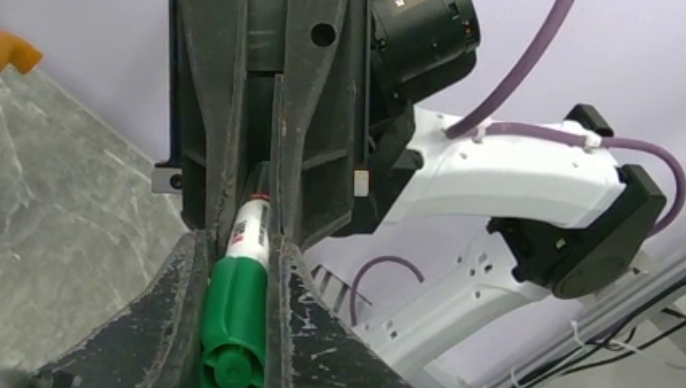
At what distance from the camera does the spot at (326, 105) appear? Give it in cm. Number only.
23.2
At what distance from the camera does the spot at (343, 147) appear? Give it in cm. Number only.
23.6
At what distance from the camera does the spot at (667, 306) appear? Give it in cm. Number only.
85.7
